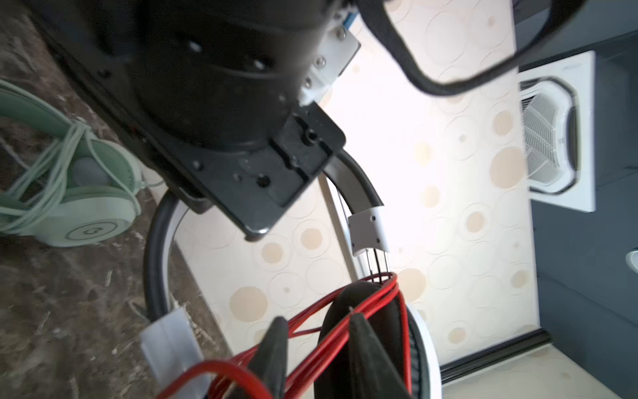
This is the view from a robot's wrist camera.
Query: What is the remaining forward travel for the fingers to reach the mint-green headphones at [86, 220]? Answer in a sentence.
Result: The gripper's remaining advance to be level with the mint-green headphones at [86, 220] is 7.0 inches.
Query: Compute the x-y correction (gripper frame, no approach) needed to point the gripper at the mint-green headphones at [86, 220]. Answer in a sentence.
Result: The in-plane displacement from the gripper axis to the mint-green headphones at [86, 220] amounts to 11.3 inches to the left and 2.5 inches down.
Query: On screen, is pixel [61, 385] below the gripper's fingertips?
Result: Yes.
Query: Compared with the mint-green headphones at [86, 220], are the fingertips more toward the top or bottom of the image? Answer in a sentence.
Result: The fingertips are closer to the bottom edge than the mint-green headphones at [86, 220].
